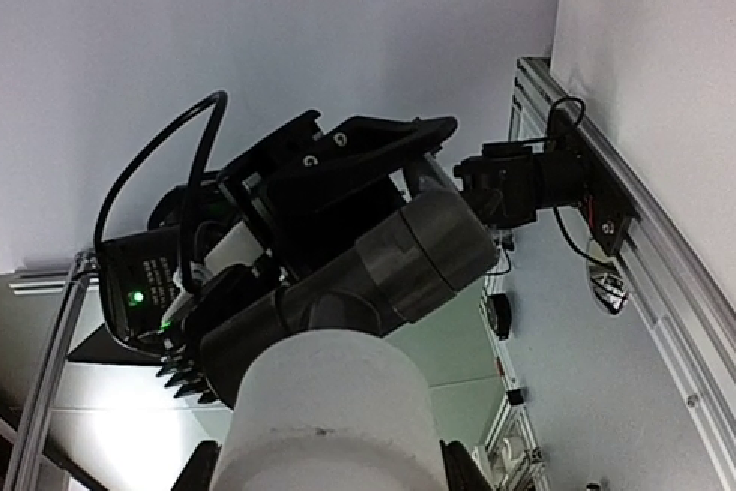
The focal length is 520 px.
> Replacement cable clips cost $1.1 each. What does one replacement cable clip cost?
$1.1
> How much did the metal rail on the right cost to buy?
Can't tell from the photo.
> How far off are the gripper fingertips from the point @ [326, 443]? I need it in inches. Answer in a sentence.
The gap is 1.0 inches.
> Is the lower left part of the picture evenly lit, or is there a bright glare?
There's a bright glare there.
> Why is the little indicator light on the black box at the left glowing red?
The little light on that box is actually glowing green, not red.
